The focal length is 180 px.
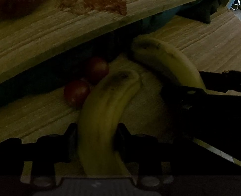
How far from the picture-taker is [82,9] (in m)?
0.138

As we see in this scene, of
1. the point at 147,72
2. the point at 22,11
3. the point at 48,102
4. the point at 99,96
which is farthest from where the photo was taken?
the point at 147,72

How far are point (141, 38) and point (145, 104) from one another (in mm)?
75

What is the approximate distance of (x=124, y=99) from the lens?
0.159m

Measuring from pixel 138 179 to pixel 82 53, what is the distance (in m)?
0.133

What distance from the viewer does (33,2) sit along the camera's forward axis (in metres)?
0.114

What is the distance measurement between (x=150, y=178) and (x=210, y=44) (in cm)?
24.3

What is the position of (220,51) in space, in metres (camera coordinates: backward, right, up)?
(-0.243, 0.154, 0.067)

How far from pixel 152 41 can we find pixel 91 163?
139 mm

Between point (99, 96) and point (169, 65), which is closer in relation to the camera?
point (99, 96)

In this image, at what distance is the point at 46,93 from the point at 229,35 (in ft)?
0.967

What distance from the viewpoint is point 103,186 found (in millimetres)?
60

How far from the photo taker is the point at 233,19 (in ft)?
0.938

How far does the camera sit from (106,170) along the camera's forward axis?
0.131 metres

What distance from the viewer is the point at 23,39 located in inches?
4.69

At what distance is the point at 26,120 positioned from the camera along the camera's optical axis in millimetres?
163

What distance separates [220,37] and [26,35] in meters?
0.278

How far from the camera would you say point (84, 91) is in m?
0.169

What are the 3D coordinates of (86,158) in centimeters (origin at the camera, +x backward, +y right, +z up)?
(-13.6, -2.6, -4.8)

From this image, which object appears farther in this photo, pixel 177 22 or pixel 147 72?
pixel 177 22

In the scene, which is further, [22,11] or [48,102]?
[48,102]

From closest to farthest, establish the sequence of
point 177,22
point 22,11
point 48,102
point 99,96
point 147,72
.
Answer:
point 22,11, point 99,96, point 48,102, point 147,72, point 177,22

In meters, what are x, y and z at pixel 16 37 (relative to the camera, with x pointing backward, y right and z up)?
(-0.118, -0.079, 0.046)
